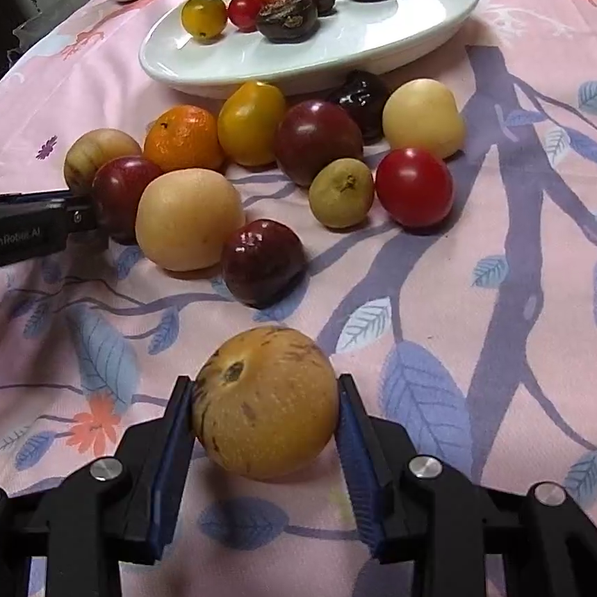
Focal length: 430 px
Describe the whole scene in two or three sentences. A black robotic gripper holds a round, yellowish-brown fruit with dark streaks above a tablecloth patterned with branches and leaves. Behind it is a loose group of round fruits in red, orange, yellow, cream and dark purple. A white dish holding more small produce sits at the back, and part of another black device reaches in from the left.
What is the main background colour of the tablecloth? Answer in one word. Pink
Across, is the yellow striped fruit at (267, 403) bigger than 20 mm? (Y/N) Y.
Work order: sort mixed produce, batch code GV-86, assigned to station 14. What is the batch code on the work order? GV-86
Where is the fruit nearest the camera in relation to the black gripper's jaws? It is between the two jaws of the gripper.
